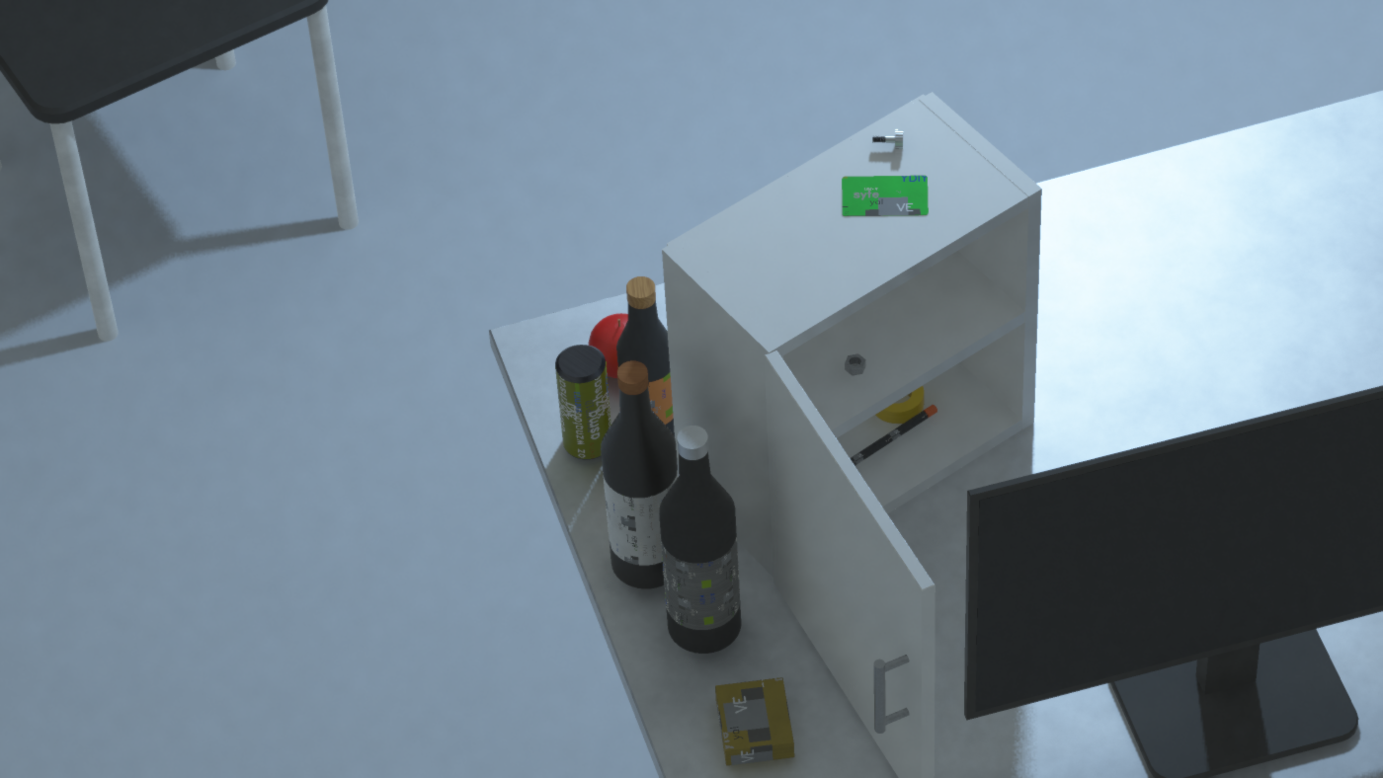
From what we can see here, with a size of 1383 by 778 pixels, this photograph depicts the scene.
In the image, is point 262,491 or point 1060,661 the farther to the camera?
point 262,491

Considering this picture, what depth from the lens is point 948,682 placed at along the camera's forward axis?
422.9 centimetres

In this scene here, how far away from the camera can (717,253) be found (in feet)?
13.554

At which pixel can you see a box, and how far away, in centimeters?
(755,721), 417.5 centimeters

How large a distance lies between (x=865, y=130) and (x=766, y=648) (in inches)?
21.18

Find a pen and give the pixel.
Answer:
(894, 434)

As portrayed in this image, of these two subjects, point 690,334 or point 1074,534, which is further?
point 690,334

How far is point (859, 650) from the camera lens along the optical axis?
4.112 m

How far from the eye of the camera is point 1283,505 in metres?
3.973

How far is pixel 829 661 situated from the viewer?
4.231 m

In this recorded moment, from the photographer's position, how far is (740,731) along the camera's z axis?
13.676 ft

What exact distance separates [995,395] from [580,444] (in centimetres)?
44.6

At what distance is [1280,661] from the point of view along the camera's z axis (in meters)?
4.218

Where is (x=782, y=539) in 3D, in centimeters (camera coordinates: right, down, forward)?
(9.3, 15.3, 422.4)

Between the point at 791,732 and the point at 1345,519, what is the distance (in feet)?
1.939

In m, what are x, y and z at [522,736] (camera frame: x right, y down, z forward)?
(-0.216, 0.443, 5.319)

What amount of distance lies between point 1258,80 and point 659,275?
0.930 m

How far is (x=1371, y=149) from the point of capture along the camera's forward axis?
4684mm

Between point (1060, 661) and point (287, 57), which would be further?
point (287, 57)
